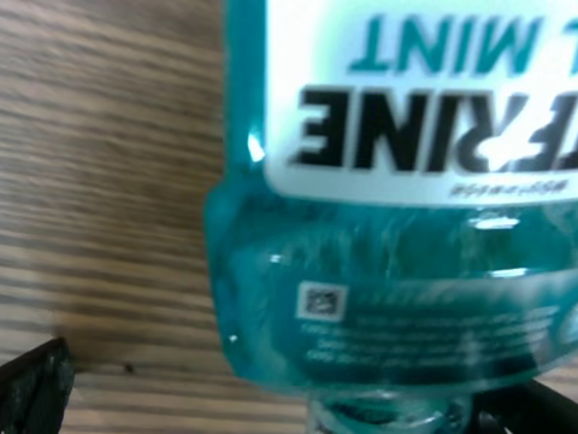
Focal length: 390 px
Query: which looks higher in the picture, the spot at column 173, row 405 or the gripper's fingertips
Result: the gripper's fingertips
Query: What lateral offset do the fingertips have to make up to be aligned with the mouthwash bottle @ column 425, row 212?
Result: right 1.0 inches
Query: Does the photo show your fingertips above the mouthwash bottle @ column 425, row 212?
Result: no
